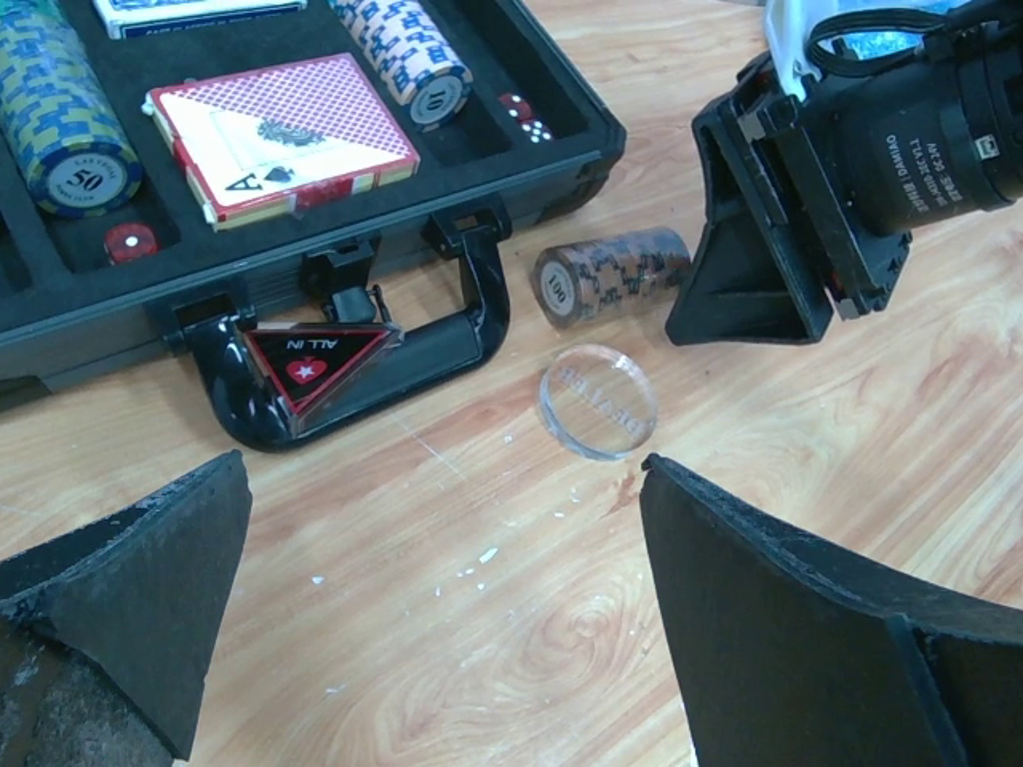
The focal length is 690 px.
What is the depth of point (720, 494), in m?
0.118
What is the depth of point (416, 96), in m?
0.312
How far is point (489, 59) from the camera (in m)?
0.382
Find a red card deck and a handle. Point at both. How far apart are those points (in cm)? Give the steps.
Red card deck: at (286, 139), depth ≈ 27.6 cm
Handle: at (441, 350), depth ≈ 29.7 cm
Gap in the image plane ≈ 10.4 cm
Depth gap = 29.7 − 27.6 = 2.1 cm
Straight-line distance = √(gap in the image plane² + depth gap²) = √(10.4² + 2.1²) = 10.6 cm
